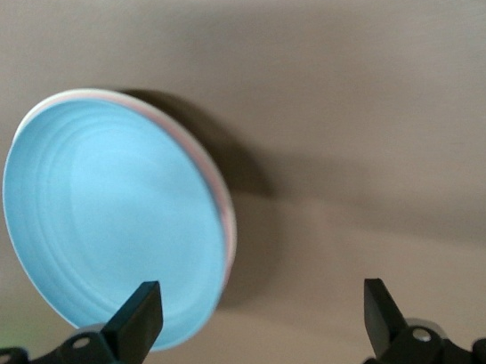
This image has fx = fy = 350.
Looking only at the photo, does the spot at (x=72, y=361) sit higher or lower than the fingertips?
Lower

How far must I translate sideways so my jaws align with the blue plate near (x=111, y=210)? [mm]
Left 136 millimetres

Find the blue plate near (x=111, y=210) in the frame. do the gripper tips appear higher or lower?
Lower

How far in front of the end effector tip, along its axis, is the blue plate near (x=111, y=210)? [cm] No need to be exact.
13 centimetres

